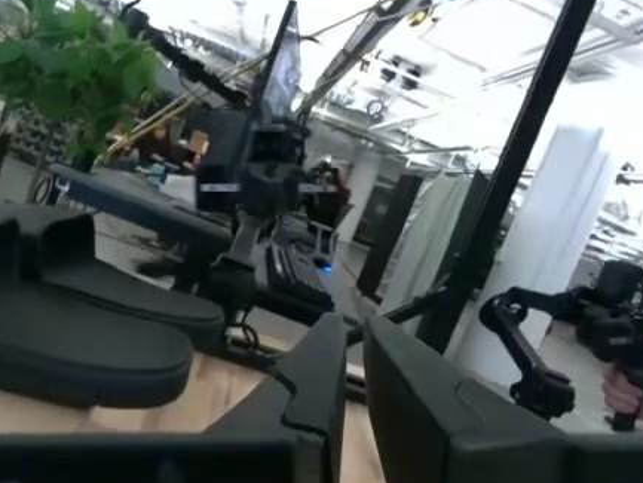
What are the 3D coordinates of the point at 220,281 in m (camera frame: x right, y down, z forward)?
(-0.162, 0.064, 0.767)

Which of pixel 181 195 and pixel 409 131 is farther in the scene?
pixel 409 131

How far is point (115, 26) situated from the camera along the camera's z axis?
1.937 ft

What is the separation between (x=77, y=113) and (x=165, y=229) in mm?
437

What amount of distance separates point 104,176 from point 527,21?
3.74 m

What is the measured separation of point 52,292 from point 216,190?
300 millimetres

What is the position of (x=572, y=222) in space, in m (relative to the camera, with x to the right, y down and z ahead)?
(1.669, -0.128, 3.222)

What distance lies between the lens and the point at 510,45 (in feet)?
13.06

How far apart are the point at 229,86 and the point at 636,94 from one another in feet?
10.82

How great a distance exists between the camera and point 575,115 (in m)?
3.56

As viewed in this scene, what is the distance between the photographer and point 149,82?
0.62 meters

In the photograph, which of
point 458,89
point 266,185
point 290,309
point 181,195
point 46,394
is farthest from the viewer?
point 458,89

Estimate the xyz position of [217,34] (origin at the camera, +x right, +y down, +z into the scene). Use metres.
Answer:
(-0.927, -1.837, 4.276)

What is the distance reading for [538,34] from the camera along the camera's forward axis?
12.525 feet

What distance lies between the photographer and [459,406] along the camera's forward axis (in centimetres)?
6.4

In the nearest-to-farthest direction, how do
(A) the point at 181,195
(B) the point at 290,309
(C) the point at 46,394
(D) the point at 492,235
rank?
(C) the point at 46,394 → (D) the point at 492,235 → (B) the point at 290,309 → (A) the point at 181,195

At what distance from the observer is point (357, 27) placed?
414.0 cm

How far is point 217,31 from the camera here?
4.27 metres

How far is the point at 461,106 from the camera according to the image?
4.39m

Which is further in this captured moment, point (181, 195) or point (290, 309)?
point (181, 195)

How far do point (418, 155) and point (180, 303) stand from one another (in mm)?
4328

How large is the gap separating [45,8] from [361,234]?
400.3 centimetres

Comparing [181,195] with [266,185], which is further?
[181,195]
